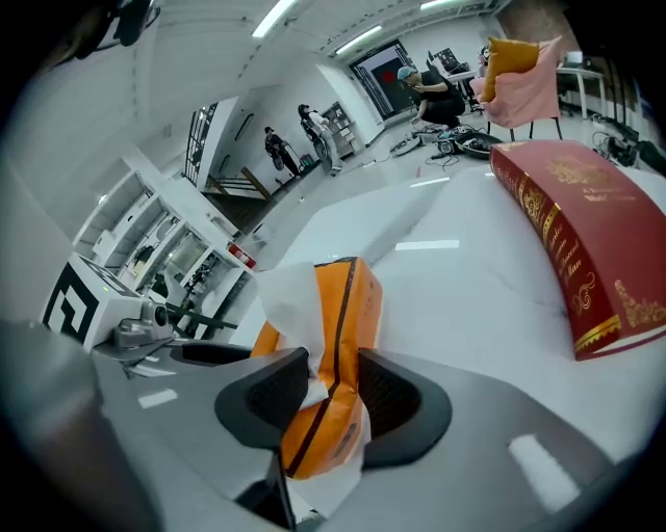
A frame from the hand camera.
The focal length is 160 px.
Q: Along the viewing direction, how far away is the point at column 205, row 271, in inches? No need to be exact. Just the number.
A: 120
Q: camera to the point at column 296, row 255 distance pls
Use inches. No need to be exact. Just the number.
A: 14
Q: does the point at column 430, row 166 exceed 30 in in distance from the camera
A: Yes.
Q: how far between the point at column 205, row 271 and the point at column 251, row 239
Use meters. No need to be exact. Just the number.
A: 1.87
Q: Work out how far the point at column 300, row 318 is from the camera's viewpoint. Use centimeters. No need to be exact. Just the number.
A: 10
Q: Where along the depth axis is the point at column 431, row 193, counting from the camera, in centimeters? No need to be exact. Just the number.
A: 23
